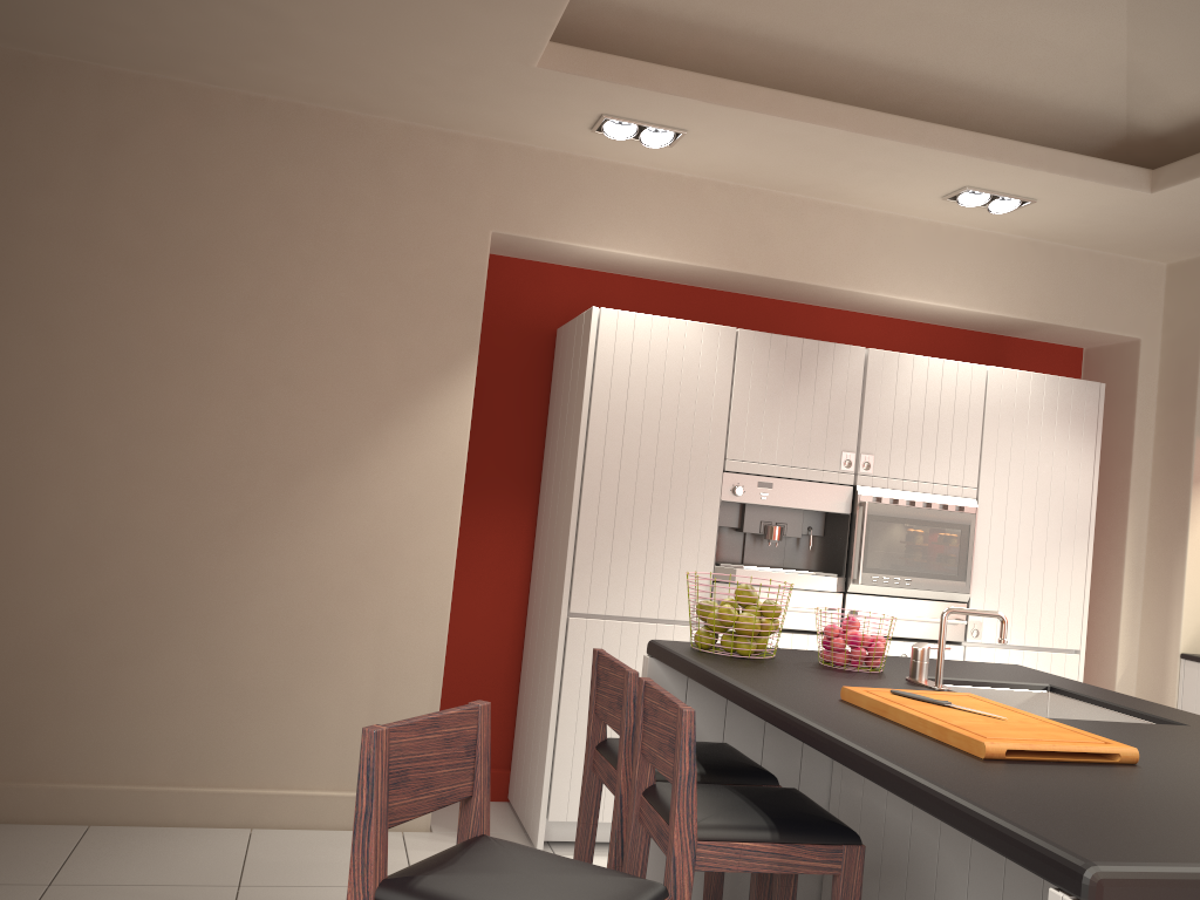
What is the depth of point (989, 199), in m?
4.674
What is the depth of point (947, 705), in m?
2.437
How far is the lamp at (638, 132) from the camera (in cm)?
430.4
